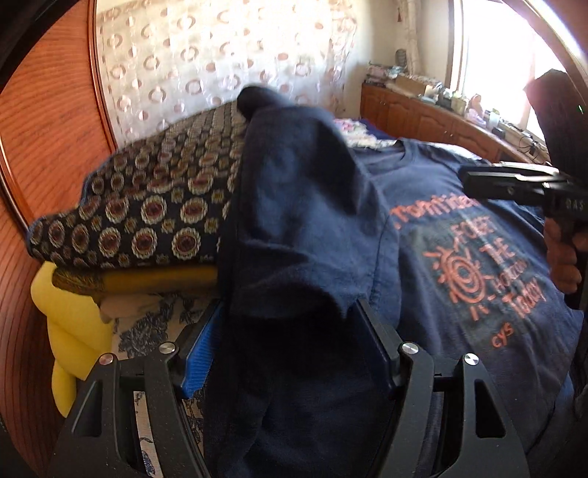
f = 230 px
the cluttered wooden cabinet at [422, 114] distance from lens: 1.261m
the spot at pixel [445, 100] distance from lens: 1.208m
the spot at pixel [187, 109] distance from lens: 1.500m
